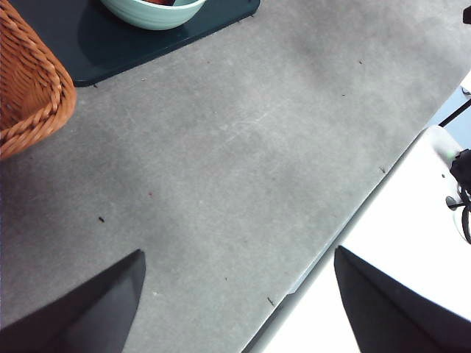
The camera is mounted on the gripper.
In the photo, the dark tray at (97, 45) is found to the left of the gripper.
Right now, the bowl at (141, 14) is 25.6 centimetres from the gripper tips.
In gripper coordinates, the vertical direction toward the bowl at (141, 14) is up.
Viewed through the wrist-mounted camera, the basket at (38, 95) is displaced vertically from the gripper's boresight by 4.3 centimetres up.
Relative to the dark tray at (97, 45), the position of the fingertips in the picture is lower.
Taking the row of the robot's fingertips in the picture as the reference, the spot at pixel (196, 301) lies below it.
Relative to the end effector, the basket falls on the left.
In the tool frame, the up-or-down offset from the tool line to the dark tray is 7.6 centimetres up.
